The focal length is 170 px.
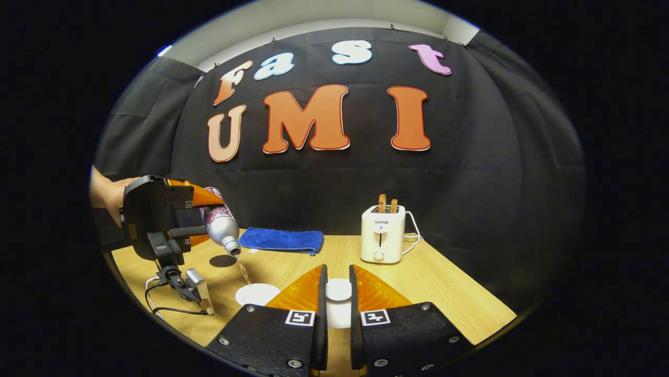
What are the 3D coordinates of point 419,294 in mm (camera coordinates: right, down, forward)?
(177, 241, 254)

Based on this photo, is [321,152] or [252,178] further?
[252,178]

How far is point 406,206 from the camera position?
59.6 centimetres

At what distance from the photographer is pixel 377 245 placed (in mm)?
414

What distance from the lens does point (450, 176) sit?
521 mm

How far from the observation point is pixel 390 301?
8.0cm

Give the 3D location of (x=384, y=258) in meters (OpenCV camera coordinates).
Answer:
(0.132, 0.201, 0.408)

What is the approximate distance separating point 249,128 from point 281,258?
625 millimetres

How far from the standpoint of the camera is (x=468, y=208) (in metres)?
0.51

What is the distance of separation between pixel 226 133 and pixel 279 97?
0.34 m

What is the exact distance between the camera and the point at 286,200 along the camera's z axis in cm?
66.5

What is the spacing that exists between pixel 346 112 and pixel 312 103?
0.15m

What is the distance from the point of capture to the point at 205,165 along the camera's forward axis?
70.3 cm

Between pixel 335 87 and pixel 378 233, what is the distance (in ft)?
2.04

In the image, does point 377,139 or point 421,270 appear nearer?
point 421,270

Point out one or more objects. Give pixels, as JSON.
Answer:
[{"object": "lid", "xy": [338, 289]}]

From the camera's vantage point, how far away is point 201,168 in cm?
71.1

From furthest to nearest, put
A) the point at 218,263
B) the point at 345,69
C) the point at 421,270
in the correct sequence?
1. the point at 345,69
2. the point at 218,263
3. the point at 421,270
